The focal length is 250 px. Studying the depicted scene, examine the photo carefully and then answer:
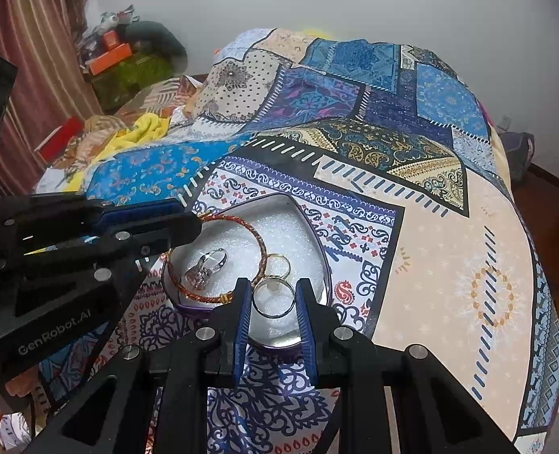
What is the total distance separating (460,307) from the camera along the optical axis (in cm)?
14.4

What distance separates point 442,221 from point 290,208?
142mm

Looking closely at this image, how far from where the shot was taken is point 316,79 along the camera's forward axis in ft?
1.579

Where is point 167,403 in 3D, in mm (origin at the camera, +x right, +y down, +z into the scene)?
(-28, 45, 46)

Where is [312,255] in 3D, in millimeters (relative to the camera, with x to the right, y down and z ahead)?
(20, 17, 148)

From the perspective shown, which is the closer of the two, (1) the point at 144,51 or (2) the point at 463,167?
(2) the point at 463,167

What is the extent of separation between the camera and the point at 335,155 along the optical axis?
22.3 cm

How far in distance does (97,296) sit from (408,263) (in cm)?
19.0

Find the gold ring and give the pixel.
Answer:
(280, 265)

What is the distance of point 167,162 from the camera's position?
0.262 meters

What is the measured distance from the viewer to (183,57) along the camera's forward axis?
134.8cm

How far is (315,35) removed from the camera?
3.467 feet

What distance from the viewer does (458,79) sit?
0.456 metres

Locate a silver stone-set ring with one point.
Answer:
[207,267]

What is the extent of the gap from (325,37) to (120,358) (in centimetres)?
149.5

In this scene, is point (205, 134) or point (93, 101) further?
point (93, 101)

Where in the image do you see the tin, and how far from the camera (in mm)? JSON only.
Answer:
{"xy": [306, 227], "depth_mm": 153}

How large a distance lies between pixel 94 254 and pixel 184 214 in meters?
0.055

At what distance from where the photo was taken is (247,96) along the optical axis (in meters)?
0.492
